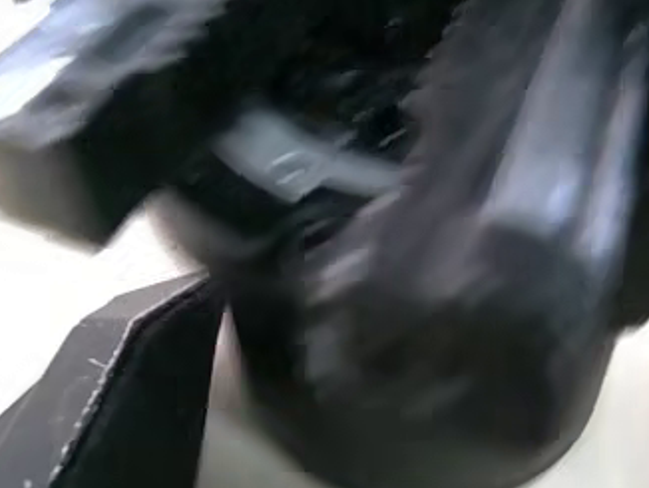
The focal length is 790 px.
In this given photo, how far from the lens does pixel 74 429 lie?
67 millimetres

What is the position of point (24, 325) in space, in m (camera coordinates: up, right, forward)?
(-0.011, -0.039, 0.108)

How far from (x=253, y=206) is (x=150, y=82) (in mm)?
15

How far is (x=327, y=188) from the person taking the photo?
6.6cm

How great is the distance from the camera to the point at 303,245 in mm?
68

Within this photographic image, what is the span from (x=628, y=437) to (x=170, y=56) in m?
0.068

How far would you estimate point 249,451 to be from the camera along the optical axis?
0.317ft

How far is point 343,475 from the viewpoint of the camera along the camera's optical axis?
9.0 centimetres

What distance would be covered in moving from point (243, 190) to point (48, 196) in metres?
0.017

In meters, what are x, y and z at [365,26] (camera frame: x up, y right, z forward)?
(0.021, 0.004, 0.075)

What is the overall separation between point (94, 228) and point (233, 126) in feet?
0.054

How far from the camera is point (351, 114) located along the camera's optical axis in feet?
0.239

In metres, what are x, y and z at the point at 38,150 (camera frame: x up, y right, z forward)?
(0.006, -0.018, 0.054)

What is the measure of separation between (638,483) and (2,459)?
65 millimetres

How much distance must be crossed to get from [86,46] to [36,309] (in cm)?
6.0

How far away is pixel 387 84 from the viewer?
0.242 feet

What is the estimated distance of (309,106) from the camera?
0.073 meters

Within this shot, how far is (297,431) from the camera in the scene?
0.303ft
